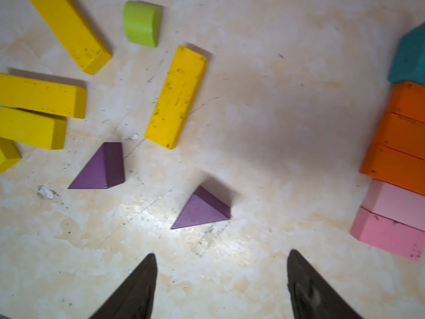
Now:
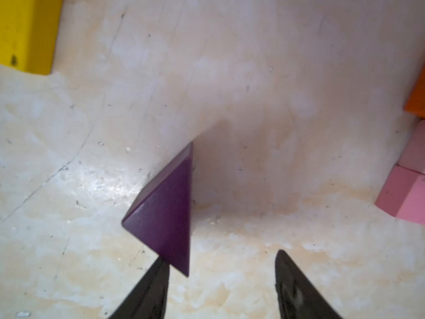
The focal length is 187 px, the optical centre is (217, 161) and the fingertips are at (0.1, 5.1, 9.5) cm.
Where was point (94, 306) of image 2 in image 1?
[168, 274]
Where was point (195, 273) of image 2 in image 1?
[228, 263]
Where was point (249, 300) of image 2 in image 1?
[263, 293]
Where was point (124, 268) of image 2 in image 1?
[188, 252]
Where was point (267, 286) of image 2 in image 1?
[275, 284]
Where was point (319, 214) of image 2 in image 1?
[309, 235]
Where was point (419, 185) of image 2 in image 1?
[371, 220]
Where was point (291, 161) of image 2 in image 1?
[289, 198]
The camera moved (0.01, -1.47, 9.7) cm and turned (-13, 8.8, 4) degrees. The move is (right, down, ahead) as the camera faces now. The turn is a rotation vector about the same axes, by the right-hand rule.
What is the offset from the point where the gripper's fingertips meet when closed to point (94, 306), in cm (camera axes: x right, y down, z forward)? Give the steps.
Same point in image 1: (168, 274)
Lens distortion: small
Without the rotation = (168, 274) rotated by (13, -8.8, -4) degrees = (149, 230)
Parallax in y = 230 − 306 = -76 px
Pixels from centre = 230 − 161 = 69 px
Depth = (focal length × move down − pixels from centre × move ahead) ÷ parallax = (187 × (-1.47) − 69 × 9.7) ÷ (-76) = (-274.89 − 669.3) ÷ (-76) = -944.19 ÷ (-76) = 12.4 cm
Right of the camera ≈ -8.2 cm
Down from the camera ≈ 9.0 cm
Offset = (right, down, depth) − fingertips = (-8.2, 9.0, 12.4) − (0.1, 5.1, 9.5) = (-8.3, 3.9, 2.9) cm
Between the fingers? no
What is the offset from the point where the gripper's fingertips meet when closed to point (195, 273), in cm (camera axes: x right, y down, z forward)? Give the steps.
Same point in image 1: (228, 263)
Lens distortion: small
Without the rotation = (228, 263) rotated by (13, -8.8, -4) degrees = (204, 213)
Parallax in y = 213 − 273 = -60 px
Pixels from centre = 213 − 161 = 52 px
Depth = (focal length × move down − pixels from centre × move ahead) ÷ parallax = (187 × (-1.47) − 52 × 9.7) ÷ (-60) = (-274.89 − 504.4) ÷ (-60) = -779.29 ÷ (-60) = 13.0 cm
Right of the camera ≈ -1.5 cm
Down from the camera ≈ 7.3 cm
Offset = (right, down, depth) − fingertips = (-1.5, 7.3, 13.0) − (0.1, 5.1, 9.5) = (-1.6, 2.2, 3.5) cm
Between the fingers? no
